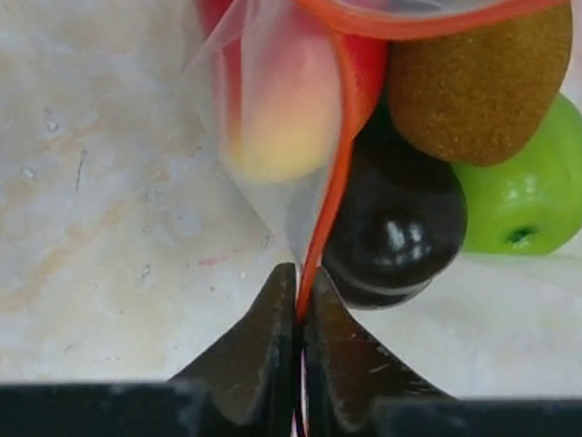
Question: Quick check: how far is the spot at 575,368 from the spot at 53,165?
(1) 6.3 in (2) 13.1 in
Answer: (2) 13.1 in

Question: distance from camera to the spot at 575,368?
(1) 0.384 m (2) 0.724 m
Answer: (1) 0.384 m

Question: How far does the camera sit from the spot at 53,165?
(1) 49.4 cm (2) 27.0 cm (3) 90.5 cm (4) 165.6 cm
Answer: (2) 27.0 cm

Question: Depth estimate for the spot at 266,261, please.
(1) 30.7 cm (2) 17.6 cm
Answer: (1) 30.7 cm

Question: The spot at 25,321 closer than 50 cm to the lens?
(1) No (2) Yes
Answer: (2) Yes

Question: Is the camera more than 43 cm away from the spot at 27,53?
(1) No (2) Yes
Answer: (1) No

